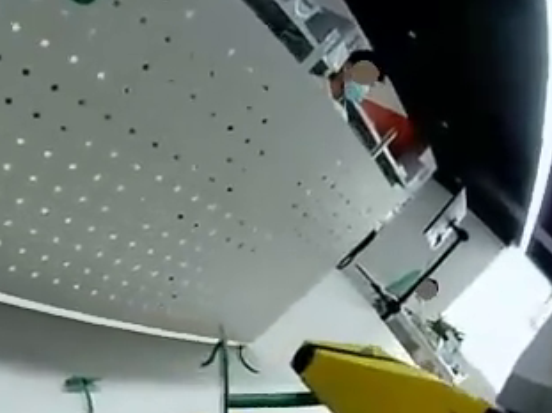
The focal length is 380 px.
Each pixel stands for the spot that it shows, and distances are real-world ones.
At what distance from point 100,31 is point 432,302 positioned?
5.67 metres

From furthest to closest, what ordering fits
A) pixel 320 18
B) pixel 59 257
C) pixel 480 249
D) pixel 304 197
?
pixel 480 249
pixel 320 18
pixel 304 197
pixel 59 257

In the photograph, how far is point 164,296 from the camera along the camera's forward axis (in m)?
0.44

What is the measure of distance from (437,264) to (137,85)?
226.5 cm

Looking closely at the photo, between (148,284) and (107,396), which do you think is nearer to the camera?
(107,396)

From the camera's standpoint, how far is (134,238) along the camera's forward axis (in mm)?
361

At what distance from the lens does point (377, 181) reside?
0.53 metres

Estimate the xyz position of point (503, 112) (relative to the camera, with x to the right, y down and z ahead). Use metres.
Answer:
(2.327, -0.977, 3.209)

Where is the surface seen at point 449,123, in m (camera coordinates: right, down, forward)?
(2.146, -1.034, 4.162)

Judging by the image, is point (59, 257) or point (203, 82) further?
point (59, 257)

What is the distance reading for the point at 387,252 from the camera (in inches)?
204.54

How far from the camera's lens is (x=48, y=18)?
7.92 inches

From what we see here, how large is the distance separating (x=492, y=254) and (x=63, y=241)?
5.92m

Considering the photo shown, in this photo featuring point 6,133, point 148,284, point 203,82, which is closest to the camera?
point 6,133

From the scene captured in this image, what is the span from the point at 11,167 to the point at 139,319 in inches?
10.73

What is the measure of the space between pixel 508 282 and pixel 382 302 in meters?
3.78

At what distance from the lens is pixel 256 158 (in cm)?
38.3

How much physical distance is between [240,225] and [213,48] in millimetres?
213

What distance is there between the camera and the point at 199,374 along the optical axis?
0.48 meters

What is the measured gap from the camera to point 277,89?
0.34 metres

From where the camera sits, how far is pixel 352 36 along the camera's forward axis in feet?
9.23

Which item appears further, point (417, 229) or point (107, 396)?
point (417, 229)

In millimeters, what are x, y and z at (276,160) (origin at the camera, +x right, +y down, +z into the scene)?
(1, -49, 399)
